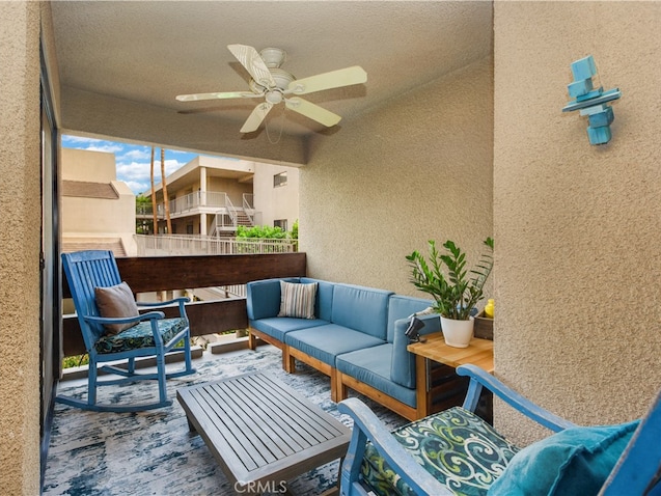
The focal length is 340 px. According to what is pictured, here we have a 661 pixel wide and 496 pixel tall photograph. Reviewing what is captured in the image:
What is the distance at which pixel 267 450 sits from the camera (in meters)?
1.57

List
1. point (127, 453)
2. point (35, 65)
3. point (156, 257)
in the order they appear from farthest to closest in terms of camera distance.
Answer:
1. point (156, 257)
2. point (127, 453)
3. point (35, 65)

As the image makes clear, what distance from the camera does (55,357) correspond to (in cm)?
301

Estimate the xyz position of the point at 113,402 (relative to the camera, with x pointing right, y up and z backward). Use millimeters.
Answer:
(-1734, -1231, -2716)

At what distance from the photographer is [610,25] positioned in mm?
1203

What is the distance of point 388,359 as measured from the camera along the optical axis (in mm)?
2546

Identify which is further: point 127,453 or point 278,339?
point 278,339

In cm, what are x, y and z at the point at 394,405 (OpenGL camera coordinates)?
(42, -102, -220)

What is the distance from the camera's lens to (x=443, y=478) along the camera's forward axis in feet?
3.73

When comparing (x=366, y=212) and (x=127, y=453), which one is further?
(x=366, y=212)

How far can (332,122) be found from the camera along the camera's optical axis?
108 inches

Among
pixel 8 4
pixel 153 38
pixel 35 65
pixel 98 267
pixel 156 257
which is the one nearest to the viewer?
pixel 8 4

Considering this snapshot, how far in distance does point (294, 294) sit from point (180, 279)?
1.30 metres

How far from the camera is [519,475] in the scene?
715 millimetres

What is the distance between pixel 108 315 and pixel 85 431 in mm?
855

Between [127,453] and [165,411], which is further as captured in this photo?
[165,411]

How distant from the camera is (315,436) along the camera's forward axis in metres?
1.67

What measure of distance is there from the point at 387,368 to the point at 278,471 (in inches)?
44.3

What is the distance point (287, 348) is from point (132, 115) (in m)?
2.91

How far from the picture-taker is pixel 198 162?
10430mm

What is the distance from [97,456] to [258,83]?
98.6 inches

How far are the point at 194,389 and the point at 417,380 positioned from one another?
1.45 metres

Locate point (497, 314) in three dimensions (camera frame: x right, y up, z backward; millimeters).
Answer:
(770, -308, -1569)
